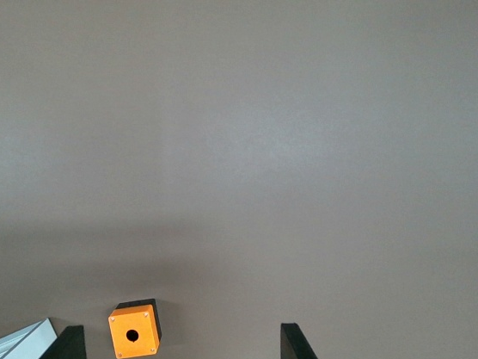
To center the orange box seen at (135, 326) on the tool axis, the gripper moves 10.6 cm to the left and 19.1 cm down.
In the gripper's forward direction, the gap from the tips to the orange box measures 39.1 cm.
